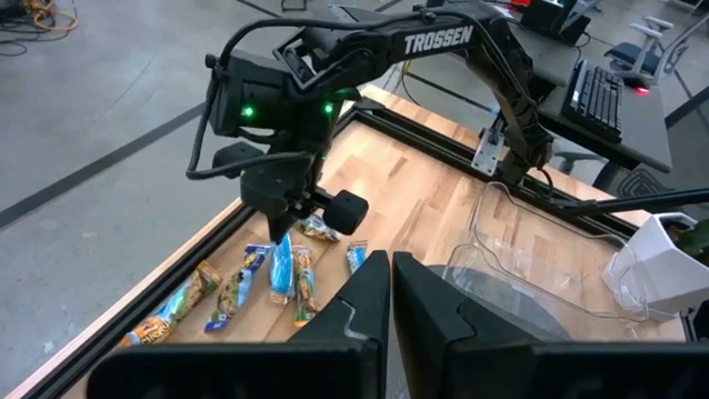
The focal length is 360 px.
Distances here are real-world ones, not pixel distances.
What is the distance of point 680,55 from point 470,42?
14.510 ft

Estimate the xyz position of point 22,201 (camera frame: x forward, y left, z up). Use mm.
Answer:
(1442, 1331, -9)

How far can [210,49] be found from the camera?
253.0 centimetres

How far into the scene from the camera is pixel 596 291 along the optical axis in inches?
24.48

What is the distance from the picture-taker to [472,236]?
25.65 inches

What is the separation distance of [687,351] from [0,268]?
1770 millimetres

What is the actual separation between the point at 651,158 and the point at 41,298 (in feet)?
6.152

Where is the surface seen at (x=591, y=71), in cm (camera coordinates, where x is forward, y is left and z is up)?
(111.0, -74.1, 39.9)

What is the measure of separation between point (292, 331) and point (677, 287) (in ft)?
1.930

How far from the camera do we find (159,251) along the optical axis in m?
1.415

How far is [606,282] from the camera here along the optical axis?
639 mm

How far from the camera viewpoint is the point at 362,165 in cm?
72.1

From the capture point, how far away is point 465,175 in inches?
30.38

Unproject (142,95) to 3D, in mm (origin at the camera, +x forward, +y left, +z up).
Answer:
(2044, 1201, 593)

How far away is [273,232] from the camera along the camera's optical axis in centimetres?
46.0

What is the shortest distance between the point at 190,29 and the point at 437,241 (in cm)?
276.3

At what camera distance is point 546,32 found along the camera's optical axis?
1107 millimetres

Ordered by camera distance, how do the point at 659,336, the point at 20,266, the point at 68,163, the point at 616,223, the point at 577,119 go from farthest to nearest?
1. the point at 68,163
2. the point at 20,266
3. the point at 577,119
4. the point at 616,223
5. the point at 659,336

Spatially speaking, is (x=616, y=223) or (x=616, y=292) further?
(x=616, y=223)

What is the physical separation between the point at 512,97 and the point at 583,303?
36.7 cm

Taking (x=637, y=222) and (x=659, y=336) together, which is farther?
(x=637, y=222)

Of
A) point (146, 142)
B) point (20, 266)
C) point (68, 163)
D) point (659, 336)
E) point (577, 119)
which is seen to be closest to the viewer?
point (659, 336)

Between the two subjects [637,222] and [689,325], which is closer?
[689,325]
